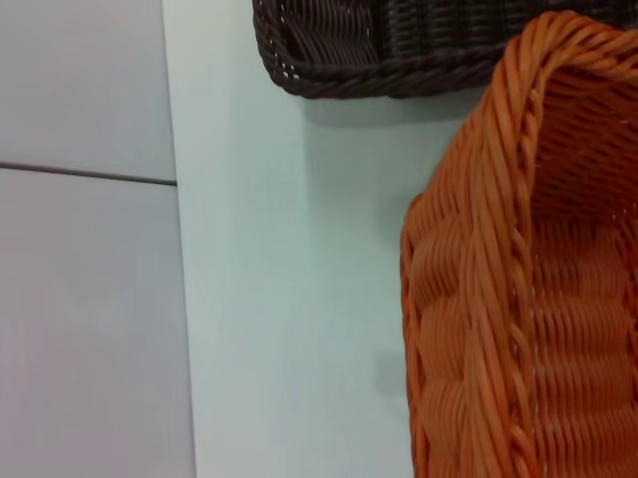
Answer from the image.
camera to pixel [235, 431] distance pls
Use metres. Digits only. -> 0.479
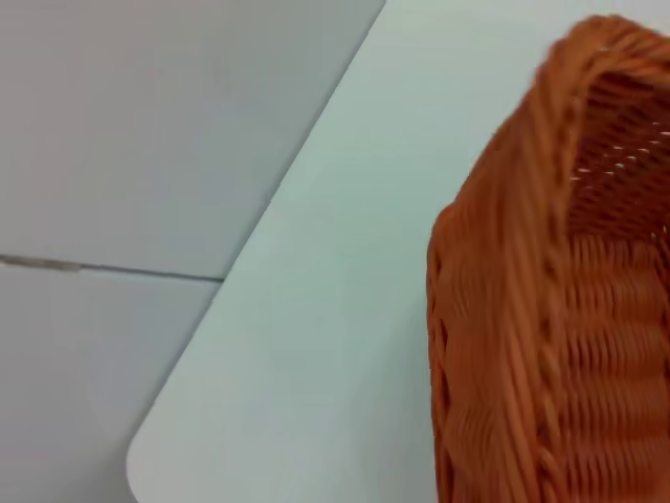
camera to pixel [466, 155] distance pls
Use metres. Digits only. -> 0.385
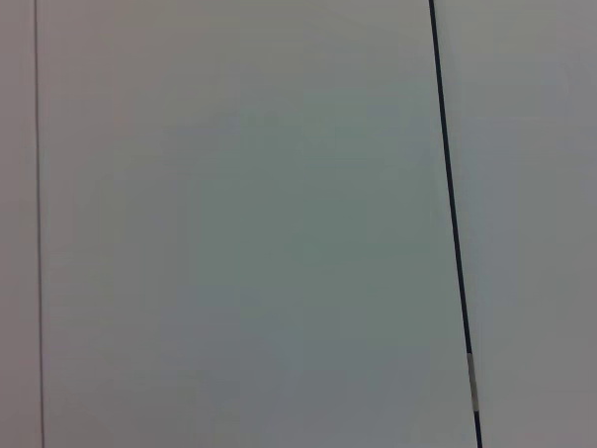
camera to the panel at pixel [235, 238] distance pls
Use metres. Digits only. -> 0.555
